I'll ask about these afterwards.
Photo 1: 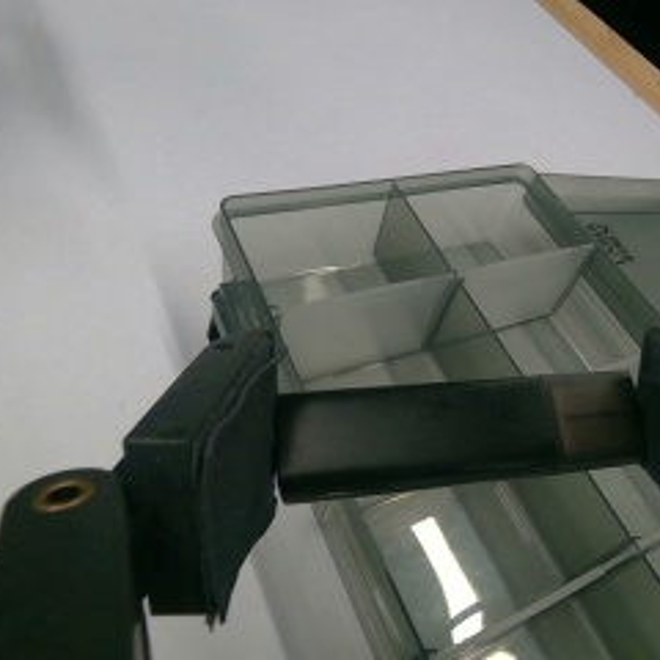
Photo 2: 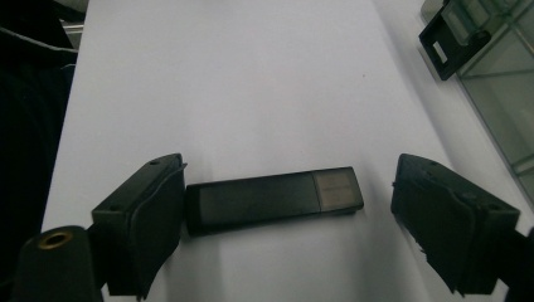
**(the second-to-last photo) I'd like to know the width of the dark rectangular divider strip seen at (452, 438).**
1.4 cm

